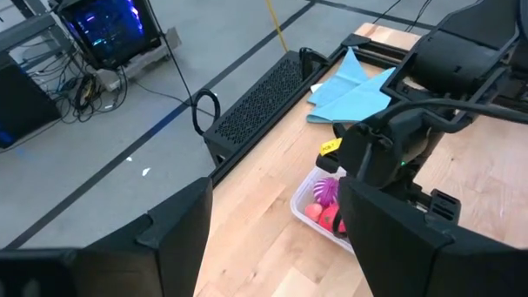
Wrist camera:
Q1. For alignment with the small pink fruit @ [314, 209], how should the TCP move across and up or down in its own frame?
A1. right 95 millimeters, down 215 millimeters

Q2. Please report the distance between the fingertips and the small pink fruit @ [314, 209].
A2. 393 millimeters

